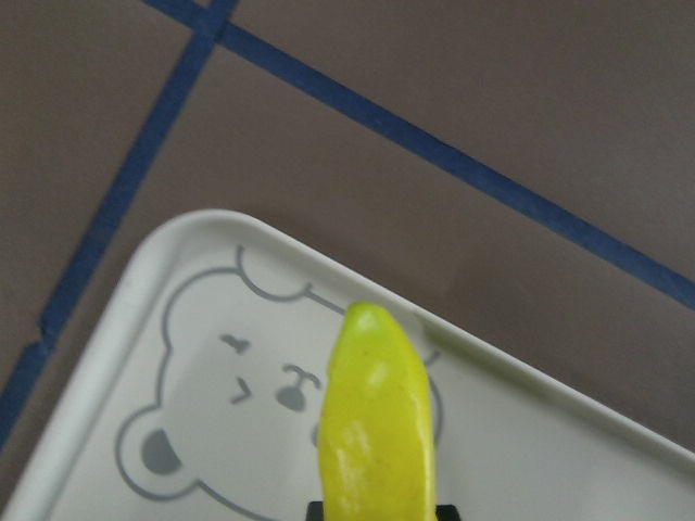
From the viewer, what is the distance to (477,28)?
0.201 m

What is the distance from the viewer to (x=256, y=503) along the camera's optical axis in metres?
0.189

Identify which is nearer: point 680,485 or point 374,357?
point 374,357

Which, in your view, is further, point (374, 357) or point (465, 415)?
point (465, 415)

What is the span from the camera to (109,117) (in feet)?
0.636

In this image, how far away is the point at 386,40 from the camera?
0.199 metres

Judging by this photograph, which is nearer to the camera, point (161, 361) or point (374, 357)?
point (374, 357)

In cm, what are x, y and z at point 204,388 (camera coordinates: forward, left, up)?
(19.0, 5.4, -4.7)

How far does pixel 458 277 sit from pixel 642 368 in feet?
0.268

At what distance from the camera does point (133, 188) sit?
0.193m

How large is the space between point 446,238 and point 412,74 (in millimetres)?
66

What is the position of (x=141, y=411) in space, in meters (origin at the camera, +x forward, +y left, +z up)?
(0.188, 0.077, -0.055)

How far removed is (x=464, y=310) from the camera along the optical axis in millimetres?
197

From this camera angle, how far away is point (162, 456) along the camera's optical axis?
18.8 centimetres

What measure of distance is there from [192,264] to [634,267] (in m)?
0.173

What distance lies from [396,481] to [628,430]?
11.5 cm

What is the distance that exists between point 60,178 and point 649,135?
23.2 cm

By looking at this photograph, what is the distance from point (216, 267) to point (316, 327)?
4.4 cm

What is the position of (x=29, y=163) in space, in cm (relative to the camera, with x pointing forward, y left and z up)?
(19.2, 12.1, 3.8)

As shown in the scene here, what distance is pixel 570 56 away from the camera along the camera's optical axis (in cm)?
20.2

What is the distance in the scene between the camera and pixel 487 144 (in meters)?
0.200
